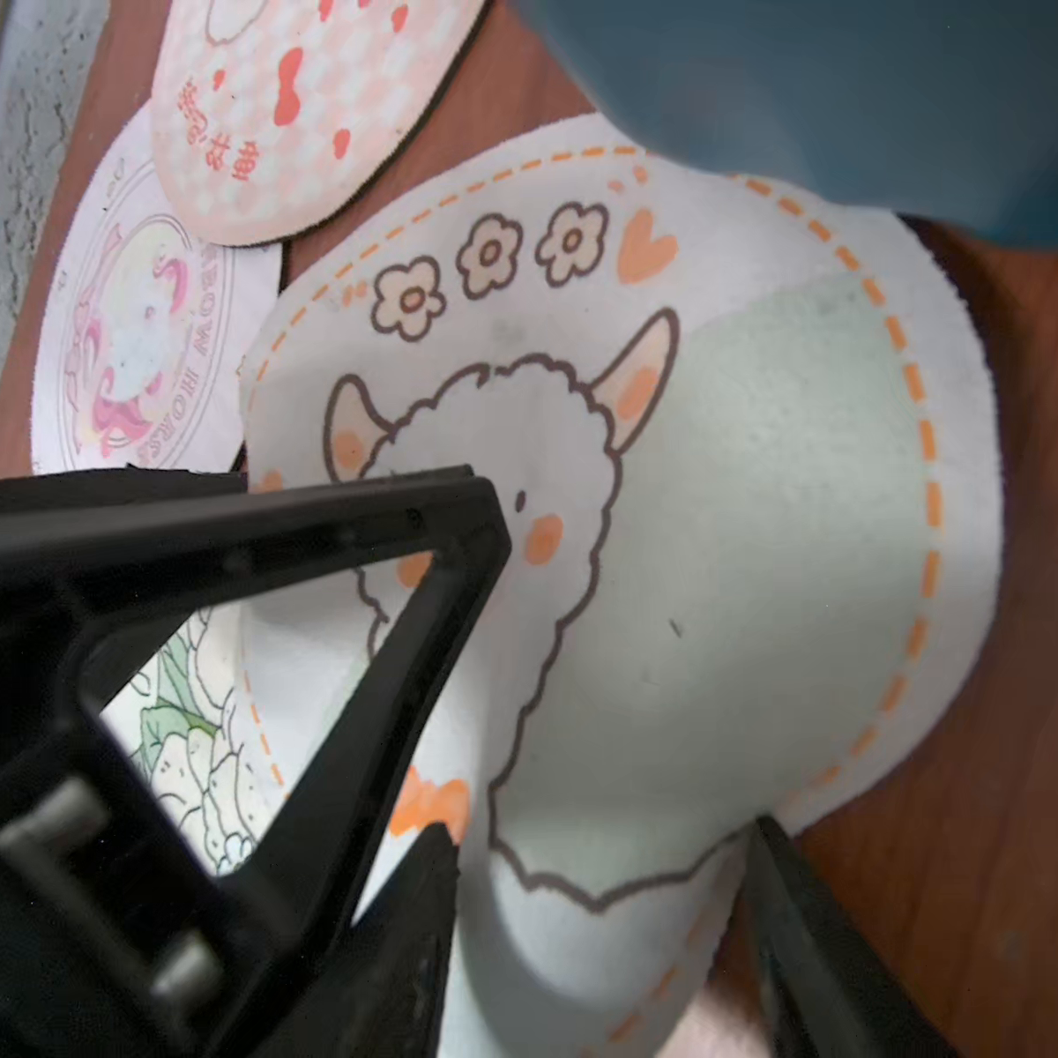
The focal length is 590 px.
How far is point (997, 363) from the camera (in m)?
0.08
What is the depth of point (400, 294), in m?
0.14
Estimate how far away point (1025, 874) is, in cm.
7.7
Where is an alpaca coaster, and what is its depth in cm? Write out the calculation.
Pixel: (688, 350)
Endpoints: (538, 131), (740, 874)
Span in the image = sqrt((740 - 538)^2 + (874 - 131)^2) = 770 px
Physical span ≈ 13.6 cm
Distance from the camera = focal length * physical span / span in the image = 590 * 13.6 / 770 = 10.4 cm
